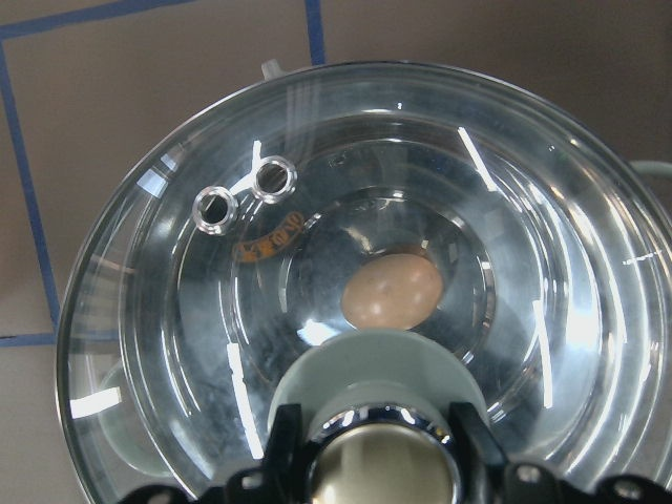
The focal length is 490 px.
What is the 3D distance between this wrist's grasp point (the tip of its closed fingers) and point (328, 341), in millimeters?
33

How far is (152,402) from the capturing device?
0.219 metres

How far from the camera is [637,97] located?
0.300 metres

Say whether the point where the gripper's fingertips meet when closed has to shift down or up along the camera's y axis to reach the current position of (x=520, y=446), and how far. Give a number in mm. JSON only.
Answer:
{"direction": "down", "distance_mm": 35}

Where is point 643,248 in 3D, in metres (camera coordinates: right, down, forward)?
(0.116, 0.000, 0.186)

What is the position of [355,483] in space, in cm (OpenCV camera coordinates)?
(0.3, 6.1, 12.6)

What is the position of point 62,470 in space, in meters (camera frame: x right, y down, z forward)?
(-0.245, 0.195, 0.423)

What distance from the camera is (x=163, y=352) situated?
224mm

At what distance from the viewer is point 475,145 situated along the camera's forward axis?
0.674 feet

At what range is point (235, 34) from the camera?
331 mm

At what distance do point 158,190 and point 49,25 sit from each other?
245mm

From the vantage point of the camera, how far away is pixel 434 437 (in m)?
0.130

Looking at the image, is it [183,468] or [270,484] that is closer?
[270,484]

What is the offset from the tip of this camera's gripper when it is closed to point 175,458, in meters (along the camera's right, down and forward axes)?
(-0.086, 0.035, 0.059)

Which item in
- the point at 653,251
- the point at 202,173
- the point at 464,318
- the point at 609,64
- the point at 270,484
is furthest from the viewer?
the point at 609,64

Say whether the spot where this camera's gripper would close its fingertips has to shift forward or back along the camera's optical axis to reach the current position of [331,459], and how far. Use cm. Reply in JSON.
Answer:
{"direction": "back", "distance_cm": 3.2}

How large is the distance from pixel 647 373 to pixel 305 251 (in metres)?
0.162

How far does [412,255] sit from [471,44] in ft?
0.498

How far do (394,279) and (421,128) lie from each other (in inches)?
3.40

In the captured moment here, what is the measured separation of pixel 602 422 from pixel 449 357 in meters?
0.096

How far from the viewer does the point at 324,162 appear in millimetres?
226

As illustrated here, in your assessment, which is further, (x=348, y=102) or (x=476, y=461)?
(x=348, y=102)

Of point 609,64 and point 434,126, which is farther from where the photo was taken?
point 609,64

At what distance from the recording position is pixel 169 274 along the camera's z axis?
22.2 cm

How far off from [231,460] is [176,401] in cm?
3.7

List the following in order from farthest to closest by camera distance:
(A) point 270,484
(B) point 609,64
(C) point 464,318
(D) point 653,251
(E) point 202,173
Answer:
1. (B) point 609,64
2. (C) point 464,318
3. (E) point 202,173
4. (D) point 653,251
5. (A) point 270,484

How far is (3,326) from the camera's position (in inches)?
15.93
